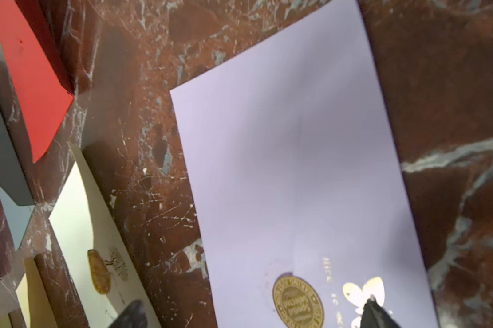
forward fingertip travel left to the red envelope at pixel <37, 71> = 22.4 centimeters.
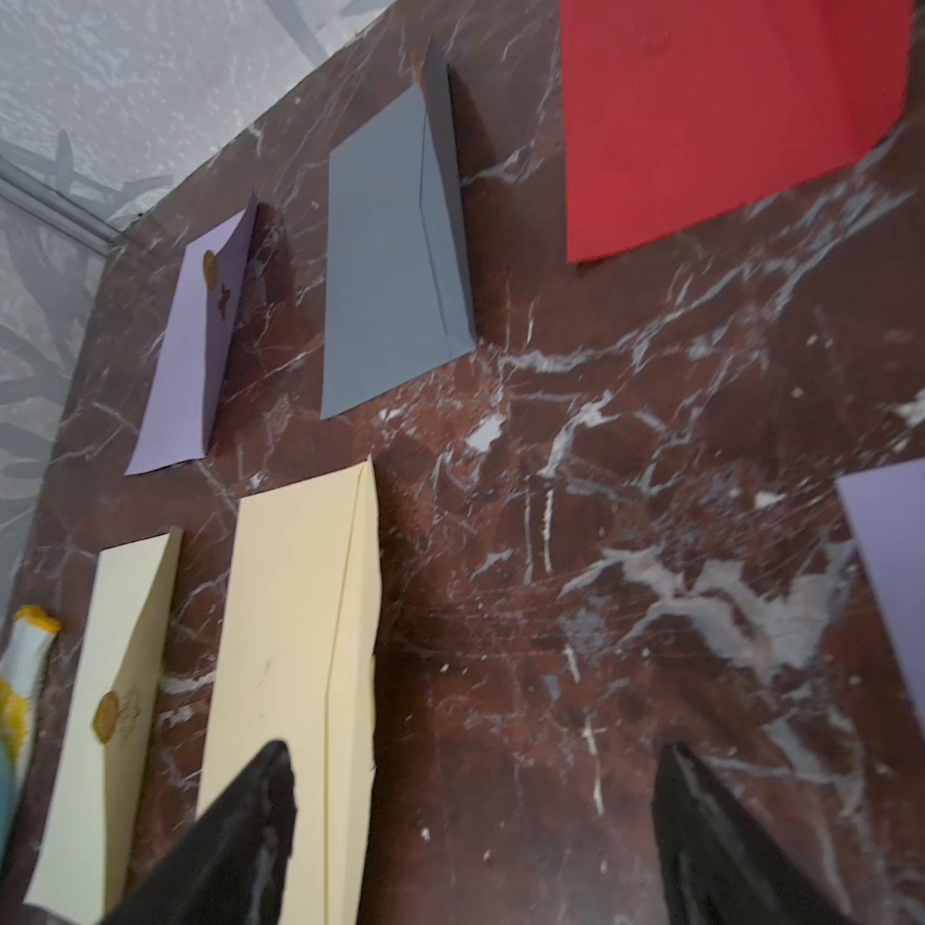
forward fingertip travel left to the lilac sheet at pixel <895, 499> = 7.3 centimeters.
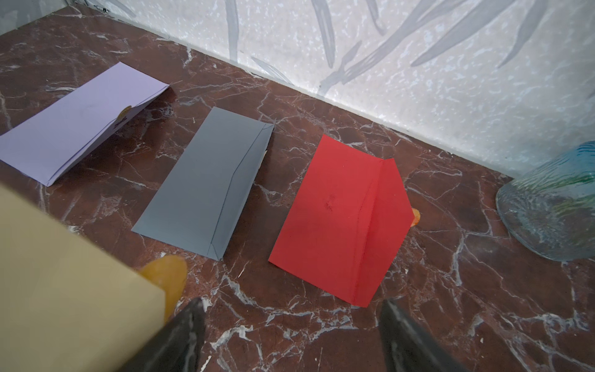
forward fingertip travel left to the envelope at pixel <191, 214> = 16.1 centimeters.
